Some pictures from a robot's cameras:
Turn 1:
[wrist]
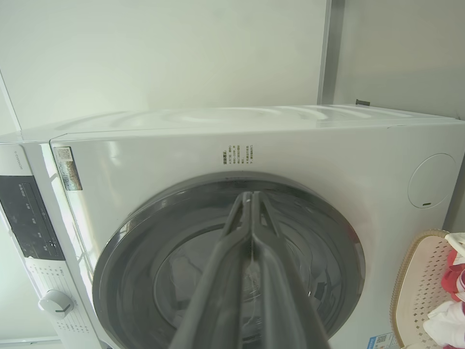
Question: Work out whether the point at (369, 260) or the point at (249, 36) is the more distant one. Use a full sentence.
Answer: Of the point at (369, 260) and the point at (249, 36), the one sitting further away is the point at (249, 36).

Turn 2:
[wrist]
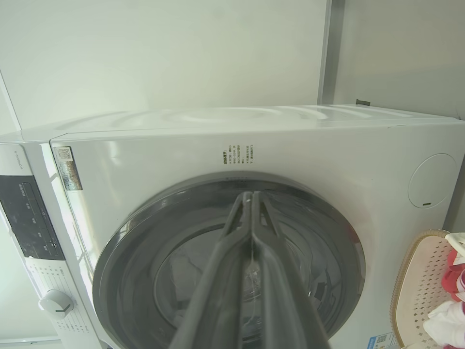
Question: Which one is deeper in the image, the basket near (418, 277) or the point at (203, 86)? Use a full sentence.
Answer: Looking at the point at (203, 86) and the basket near (418, 277), the one further back is the point at (203, 86).

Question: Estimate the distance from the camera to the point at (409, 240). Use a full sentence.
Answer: The distance from the camera to the point at (409, 240) is 453 millimeters.

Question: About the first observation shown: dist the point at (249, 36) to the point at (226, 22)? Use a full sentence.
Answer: distance from the point at (249, 36) to the point at (226, 22) is roughly 95 millimeters

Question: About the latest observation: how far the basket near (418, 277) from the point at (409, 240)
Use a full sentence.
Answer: The straight-line distance between the basket near (418, 277) and the point at (409, 240) is 78 millimeters.

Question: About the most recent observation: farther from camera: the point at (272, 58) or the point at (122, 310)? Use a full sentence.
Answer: Of the point at (272, 58) and the point at (122, 310), the more remote from the camera is the point at (272, 58).

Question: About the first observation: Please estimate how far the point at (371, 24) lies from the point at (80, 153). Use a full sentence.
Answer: Measured in 3D, the distance from the point at (371, 24) to the point at (80, 153) is 909 millimeters.

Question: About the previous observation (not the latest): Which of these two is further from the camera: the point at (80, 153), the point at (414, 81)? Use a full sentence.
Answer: Comparing the point at (80, 153) with the point at (414, 81), the object at greater depth is the point at (414, 81).

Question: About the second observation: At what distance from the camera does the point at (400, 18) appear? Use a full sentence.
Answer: The camera depth at the point at (400, 18) is 624 millimeters.

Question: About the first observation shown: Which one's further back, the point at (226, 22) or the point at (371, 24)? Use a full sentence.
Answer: Comparing how far the point at (226, 22) and the point at (371, 24) are from the camera, the farther is the point at (226, 22).

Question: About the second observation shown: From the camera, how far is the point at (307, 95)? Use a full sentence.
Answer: The camera sees the point at (307, 95) at a depth of 979 millimeters.

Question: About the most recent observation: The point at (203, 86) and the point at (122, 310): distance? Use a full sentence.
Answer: From the point at (203, 86) to the point at (122, 310) it is 783 millimeters.

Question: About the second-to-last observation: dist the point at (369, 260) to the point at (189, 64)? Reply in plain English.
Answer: Straight-line distance, the point at (369, 260) to the point at (189, 64): 869 millimeters.

